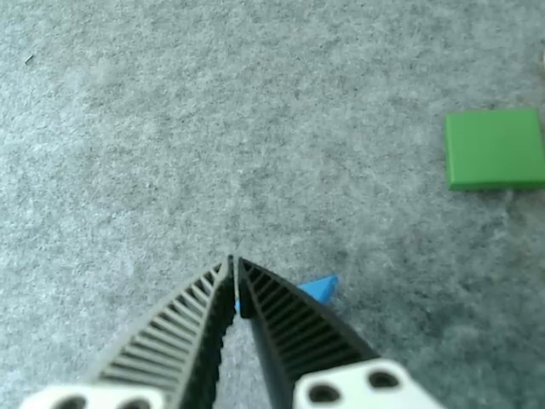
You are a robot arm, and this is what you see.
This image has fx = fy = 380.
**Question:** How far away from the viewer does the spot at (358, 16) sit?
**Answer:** 21.4 centimetres

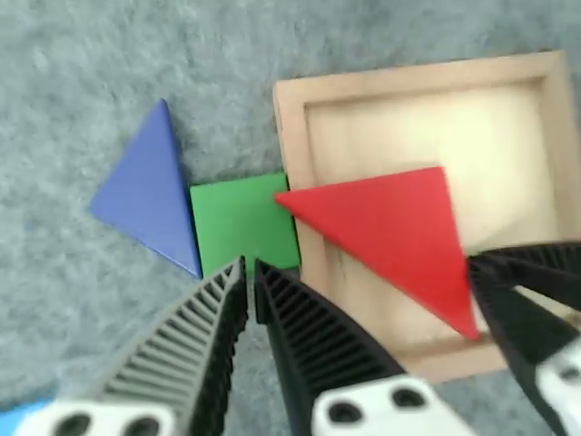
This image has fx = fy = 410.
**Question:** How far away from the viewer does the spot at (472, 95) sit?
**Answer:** 17.1 centimetres

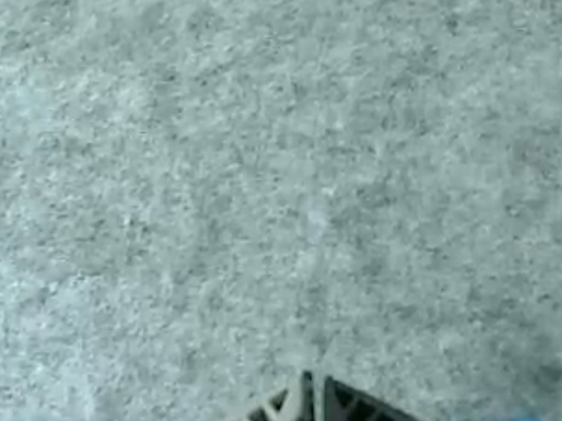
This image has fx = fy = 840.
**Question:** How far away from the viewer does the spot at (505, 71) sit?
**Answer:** 19.6 centimetres

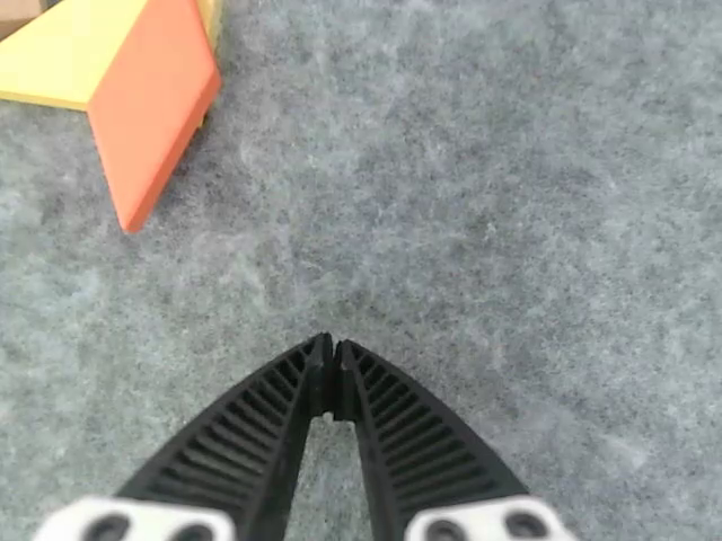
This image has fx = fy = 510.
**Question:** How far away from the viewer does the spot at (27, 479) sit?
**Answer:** 13.1 centimetres

